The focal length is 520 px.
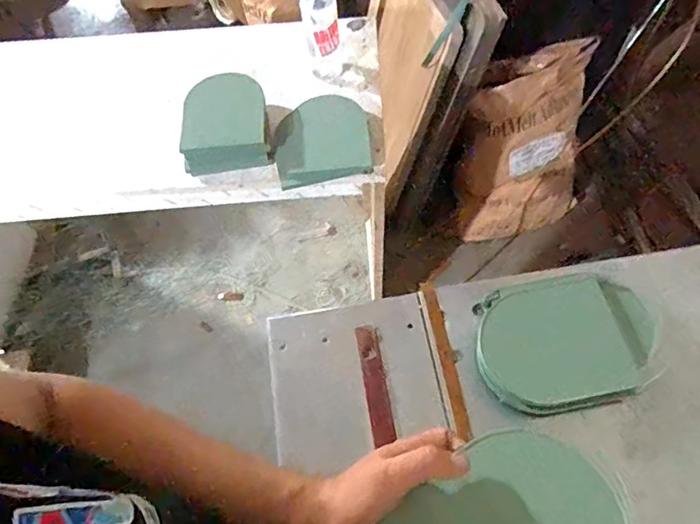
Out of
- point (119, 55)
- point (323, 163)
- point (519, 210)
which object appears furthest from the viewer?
point (519, 210)

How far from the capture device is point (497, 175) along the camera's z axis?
154.3 centimetres

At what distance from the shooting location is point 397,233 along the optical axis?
170.8 cm

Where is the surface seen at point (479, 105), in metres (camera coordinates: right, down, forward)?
(0.345, -0.419, 1.392)

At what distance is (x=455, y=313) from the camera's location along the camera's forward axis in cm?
71.4

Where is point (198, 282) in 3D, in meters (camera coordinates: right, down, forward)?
(-0.502, 0.066, 1.723)

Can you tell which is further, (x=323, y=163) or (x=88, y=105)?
(x=88, y=105)

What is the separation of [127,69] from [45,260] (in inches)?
33.35

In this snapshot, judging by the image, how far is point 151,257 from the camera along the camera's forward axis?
5.772 ft

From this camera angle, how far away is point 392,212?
1.672 meters

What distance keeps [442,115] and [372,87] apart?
398mm

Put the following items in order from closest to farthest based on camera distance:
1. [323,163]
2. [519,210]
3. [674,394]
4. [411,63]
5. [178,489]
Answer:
[178,489], [674,394], [323,163], [411,63], [519,210]

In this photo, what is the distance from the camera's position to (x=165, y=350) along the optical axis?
165.9 centimetres

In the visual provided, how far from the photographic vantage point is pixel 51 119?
1.241 meters

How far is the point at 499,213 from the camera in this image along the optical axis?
5.316 ft

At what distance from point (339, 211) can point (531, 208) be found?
0.618 m

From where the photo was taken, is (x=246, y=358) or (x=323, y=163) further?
(x=246, y=358)

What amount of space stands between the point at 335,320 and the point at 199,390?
1.083 metres

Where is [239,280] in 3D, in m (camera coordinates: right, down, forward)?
(-0.367, 0.062, 1.727)

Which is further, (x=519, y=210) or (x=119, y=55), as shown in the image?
(x=519, y=210)

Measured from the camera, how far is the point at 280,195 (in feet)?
4.314

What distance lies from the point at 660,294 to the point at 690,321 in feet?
0.162

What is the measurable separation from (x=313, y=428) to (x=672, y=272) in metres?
0.541
